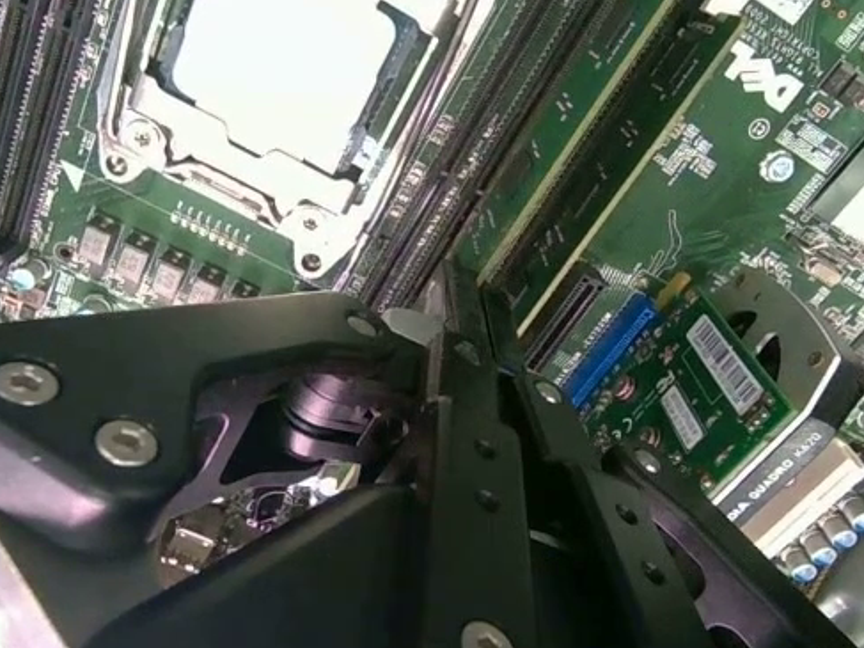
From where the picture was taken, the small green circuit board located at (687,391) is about 162 mm away.
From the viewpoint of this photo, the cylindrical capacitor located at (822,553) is 234 mm away.
